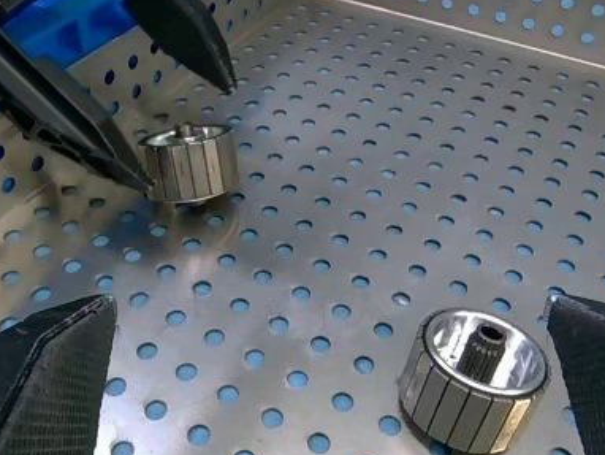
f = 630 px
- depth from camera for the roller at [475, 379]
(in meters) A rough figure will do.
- The depth is 0.17 meters.
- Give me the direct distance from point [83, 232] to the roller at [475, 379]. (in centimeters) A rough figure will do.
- 15 centimeters
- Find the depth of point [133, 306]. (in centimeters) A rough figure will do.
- I'd estimate 20 centimeters.
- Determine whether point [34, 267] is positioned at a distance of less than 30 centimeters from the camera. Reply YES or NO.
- YES
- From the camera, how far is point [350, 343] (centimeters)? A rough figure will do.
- Somewhere near 20 centimeters.
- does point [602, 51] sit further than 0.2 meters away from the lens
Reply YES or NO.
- YES
